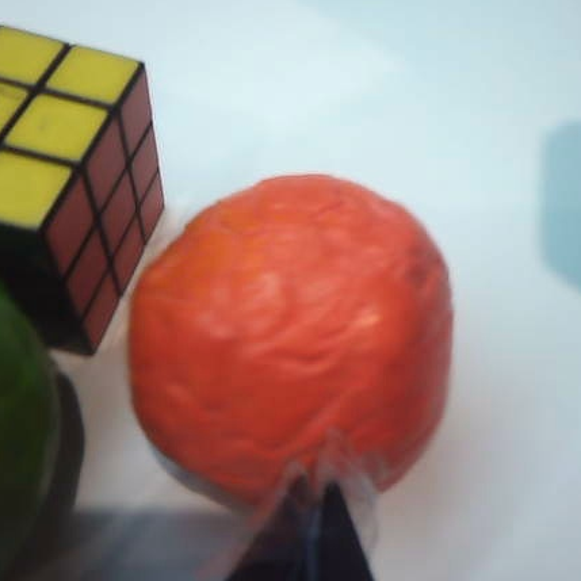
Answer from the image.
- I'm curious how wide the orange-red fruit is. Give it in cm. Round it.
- Approximately 7 cm
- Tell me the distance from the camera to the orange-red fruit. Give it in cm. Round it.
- Approximately 11 cm
